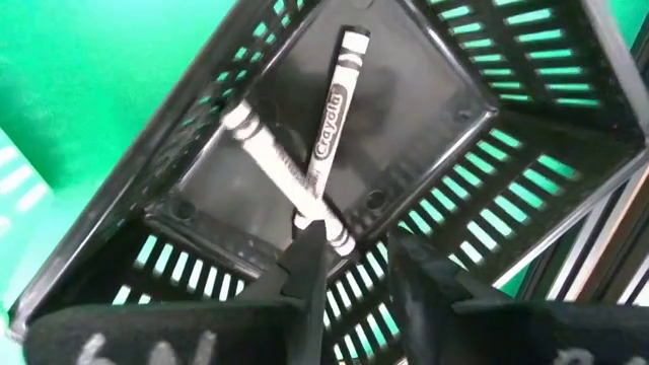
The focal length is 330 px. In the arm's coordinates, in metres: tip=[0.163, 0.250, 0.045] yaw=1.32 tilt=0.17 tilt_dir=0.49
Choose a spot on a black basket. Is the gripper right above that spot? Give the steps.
Black basket: at (492, 141)
Spot straight below the gripper: (339, 183)
Gap right in the image ≈ 0.062 m
Gap up in the image ≈ 0.019 m
Image right, in the arm's axes = (cos(yaw), sin(yaw)) = (cos(1.32), sin(1.32)) = (0.248, 0.969)
Image up, in the arm's axes = (-sin(yaw), cos(yaw)) = (-0.969, 0.248)
Move = gap right · image right + gap up · image up = 0.062 · (0.248, 0.969) + 0.019 · (-0.969, 0.248) = (-0.003, 0.065) m
New position = tip + move = (0.163, 0.250) + (-0.003, 0.065) = (0.160, 0.315) m
Length of the move = √((-0.003)² + 0.065²) = 0.065 m
Lined up (within 0.02 m)? 0.065 ≥ 0.02, so no
